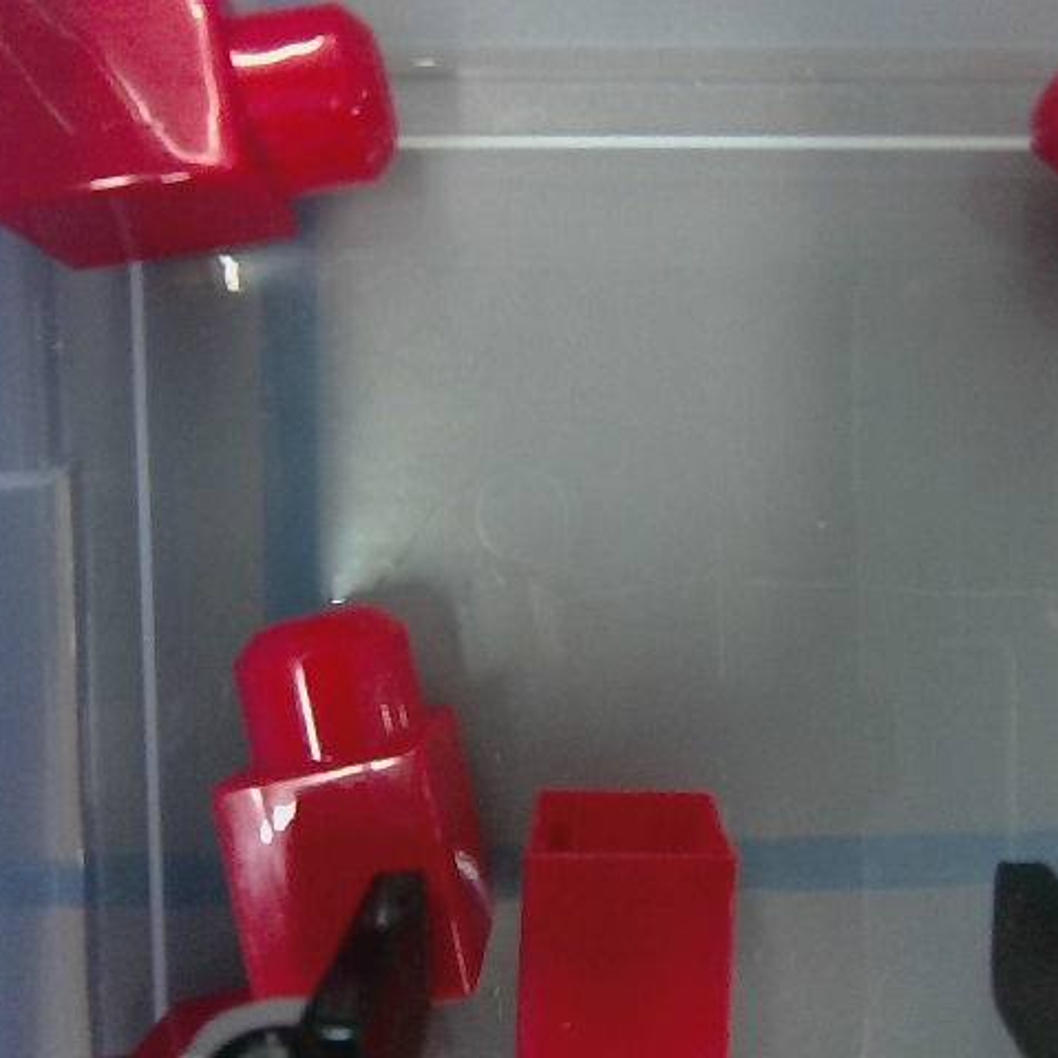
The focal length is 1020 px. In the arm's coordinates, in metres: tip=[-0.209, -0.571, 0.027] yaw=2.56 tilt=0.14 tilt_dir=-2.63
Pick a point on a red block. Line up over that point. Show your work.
Red block: pixel (632, 871)
Going straight down, the gripper lands at: (706, 899)
Gap right in the image ≈ -0.012 m
Gap up in the image ≈ 0.009 m
Image right, in the arm's axes = (cos(yaw), sin(yaw)) = (cos(2.56), sin(2.56)) = (-0.836, 0.549)
Image up, in the arm's axes = (-sin(yaw), cos(yaw)) = (-0.549, -0.836)
Move = gap right * image right + gap up * image up = -0.012 * (-0.836, 0.549) + 0.009 * (-0.549, -0.836) = (0.005, -0.014) m
New position = tip + move = (-0.209, -0.571) + (0.005, -0.014) = (-0.204, -0.585) m
Distance to move = sqrt(0.005^2 + (-0.014)^2) = 0.015 m
Lined up already (within 0.02 m)? 0.015 < 0.02, so yes
